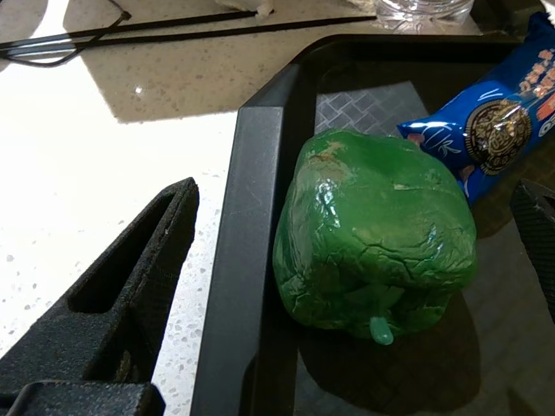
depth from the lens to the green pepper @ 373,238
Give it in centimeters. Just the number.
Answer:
13.9
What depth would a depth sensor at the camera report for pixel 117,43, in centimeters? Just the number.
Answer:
29.8
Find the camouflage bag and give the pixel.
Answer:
no camouflage bag in this image
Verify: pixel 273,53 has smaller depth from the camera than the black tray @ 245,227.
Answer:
no
